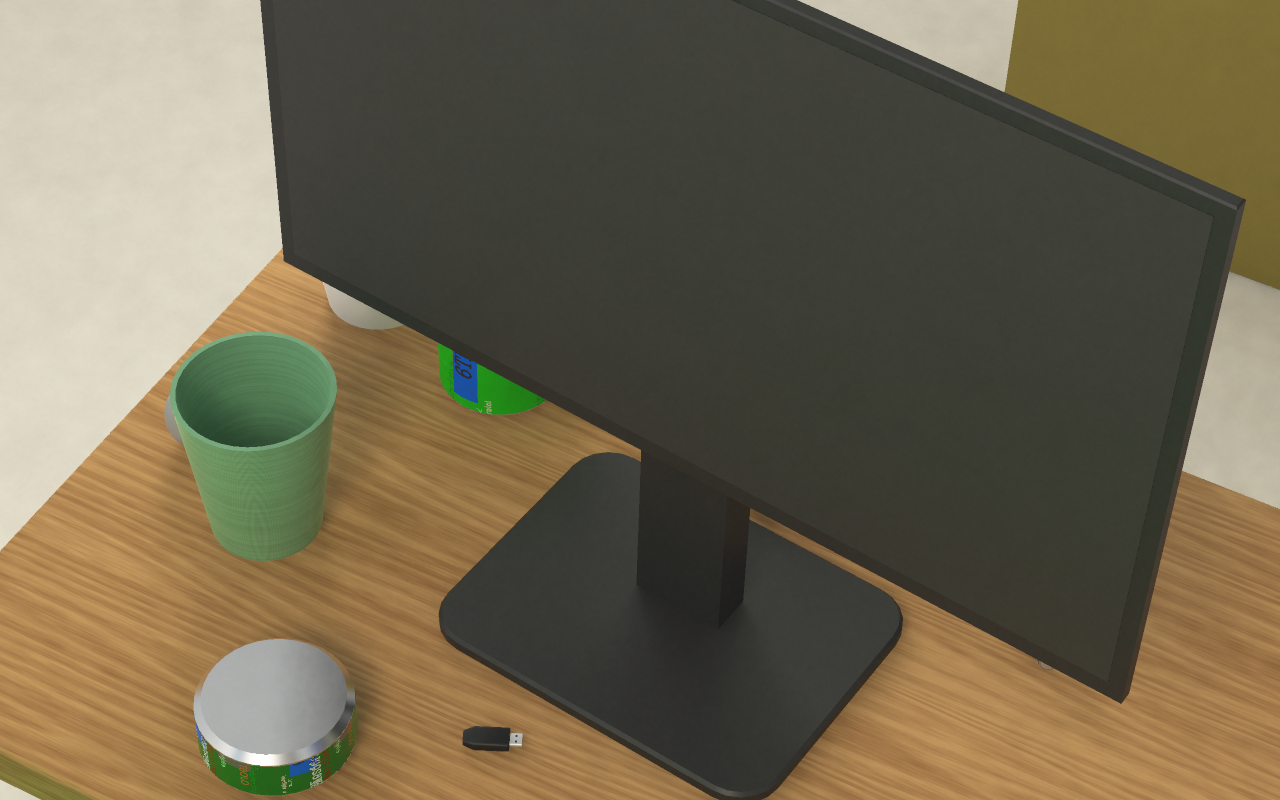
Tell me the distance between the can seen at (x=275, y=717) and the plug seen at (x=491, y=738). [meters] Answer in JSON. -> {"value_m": 0.12}
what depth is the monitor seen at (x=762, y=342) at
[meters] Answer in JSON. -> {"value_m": 1.40}
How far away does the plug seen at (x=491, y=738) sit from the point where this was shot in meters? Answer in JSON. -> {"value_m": 1.54}
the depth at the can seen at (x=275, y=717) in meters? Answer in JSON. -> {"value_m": 1.51}
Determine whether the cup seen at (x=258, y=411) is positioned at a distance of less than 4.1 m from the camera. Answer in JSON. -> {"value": true}
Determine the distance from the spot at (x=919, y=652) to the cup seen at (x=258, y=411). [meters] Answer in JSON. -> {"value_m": 0.40}
